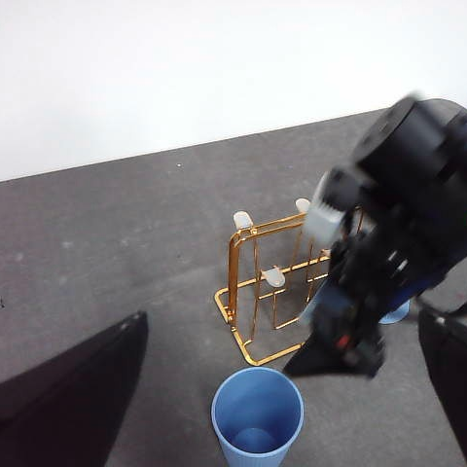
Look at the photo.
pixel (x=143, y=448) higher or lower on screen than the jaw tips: Lower.
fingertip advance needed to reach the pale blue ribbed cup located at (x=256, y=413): 26.0 cm.
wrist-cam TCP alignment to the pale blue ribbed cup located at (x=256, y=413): Left by 3.0 cm, then down by 27.2 cm.
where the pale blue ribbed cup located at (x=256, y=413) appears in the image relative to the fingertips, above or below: Below.
